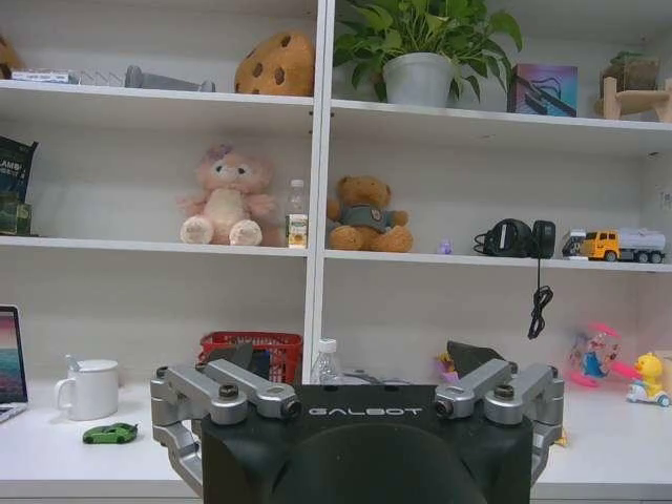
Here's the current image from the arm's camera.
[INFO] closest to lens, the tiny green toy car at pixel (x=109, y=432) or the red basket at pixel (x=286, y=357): The tiny green toy car.
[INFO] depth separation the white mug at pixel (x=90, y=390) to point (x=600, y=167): 18.5 in.
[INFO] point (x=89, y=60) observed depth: 44.9 in.
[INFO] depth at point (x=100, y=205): 44.6 in.
